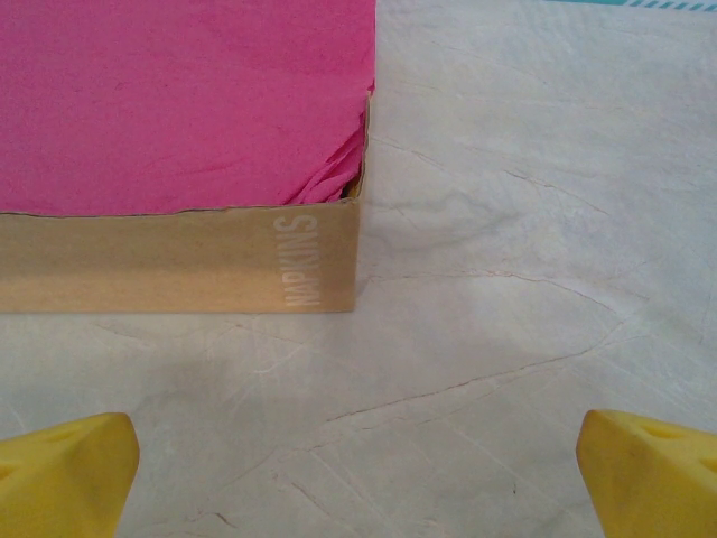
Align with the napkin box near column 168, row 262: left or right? Left, judging by the image.
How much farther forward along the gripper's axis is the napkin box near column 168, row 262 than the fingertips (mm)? Still 54 mm.
